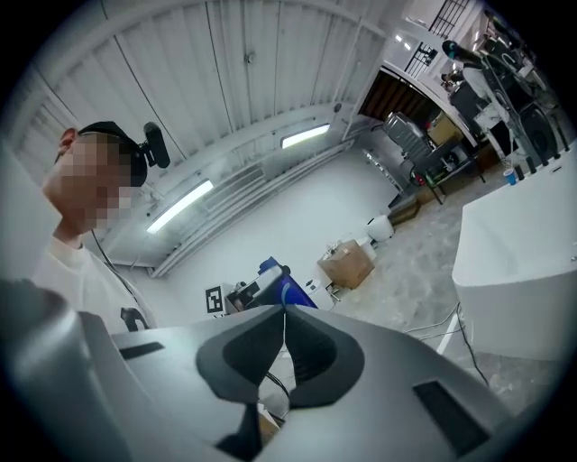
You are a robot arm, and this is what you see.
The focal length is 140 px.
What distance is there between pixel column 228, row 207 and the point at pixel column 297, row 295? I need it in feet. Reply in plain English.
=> Straight-line distance, pixel column 228, row 207 to the point at pixel column 297, row 295: 8.8 feet.
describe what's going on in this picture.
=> a tilted fisheye view past a dark two-jawed gripper shows a workshop-like room with a person in a white top and dark headgear on the left, and another person near some equipment at the upper right.
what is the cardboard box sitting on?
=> the grey floor
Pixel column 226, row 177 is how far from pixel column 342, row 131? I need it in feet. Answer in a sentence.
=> The segment joining pixel column 342, row 131 and pixel column 226, row 177 has a length of 11.0 feet.
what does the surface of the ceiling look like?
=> it's pale and ribbed, with long parallel lines running across it.
